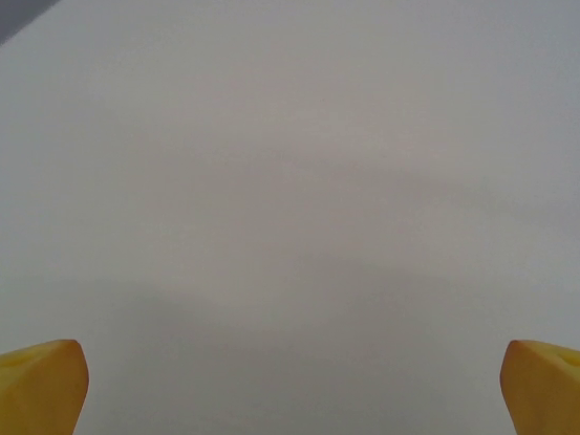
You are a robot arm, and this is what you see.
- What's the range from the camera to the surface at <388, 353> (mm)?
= 151
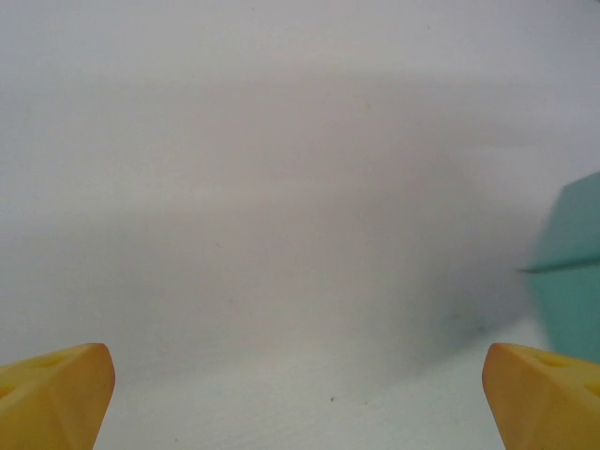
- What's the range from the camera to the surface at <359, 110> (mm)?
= 326
